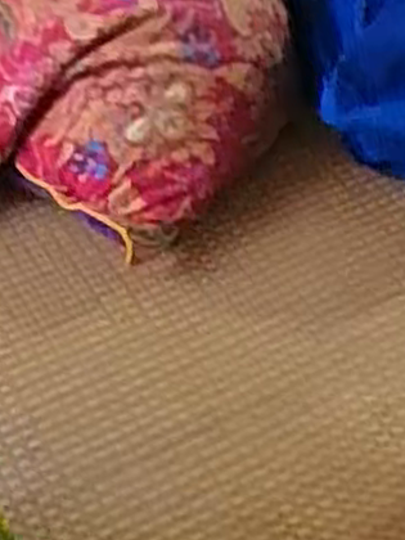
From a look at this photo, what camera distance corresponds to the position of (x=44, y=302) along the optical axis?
3.082 feet

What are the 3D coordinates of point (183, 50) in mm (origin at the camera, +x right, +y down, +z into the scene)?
(-16, -196, 947)

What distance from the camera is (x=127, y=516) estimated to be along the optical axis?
77.7 centimetres

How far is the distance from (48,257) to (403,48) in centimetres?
40.2

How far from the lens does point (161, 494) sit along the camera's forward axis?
79.3 centimetres

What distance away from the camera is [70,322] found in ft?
3.031

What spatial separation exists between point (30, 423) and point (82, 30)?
1.215 feet

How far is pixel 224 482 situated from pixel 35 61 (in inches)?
16.96

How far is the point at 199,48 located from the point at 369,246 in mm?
241

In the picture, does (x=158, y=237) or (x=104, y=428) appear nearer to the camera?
(x=104, y=428)

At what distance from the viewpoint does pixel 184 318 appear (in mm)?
913

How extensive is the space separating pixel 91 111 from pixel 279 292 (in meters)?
0.236

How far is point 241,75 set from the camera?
3.250 ft

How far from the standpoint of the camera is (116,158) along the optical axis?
37.24 inches

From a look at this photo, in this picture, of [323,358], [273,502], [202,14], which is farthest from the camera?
[202,14]

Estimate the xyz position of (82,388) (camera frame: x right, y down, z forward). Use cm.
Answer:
(-10.1, 10.1, 86.1)

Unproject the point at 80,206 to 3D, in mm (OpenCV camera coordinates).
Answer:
(-109, -56, 938)

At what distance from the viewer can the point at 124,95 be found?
3.095 feet

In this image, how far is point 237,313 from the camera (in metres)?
0.920

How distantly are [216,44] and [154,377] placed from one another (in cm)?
32.7

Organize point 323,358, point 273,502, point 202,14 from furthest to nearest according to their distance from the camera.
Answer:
point 202,14 > point 323,358 > point 273,502

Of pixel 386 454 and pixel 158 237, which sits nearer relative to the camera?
pixel 386 454
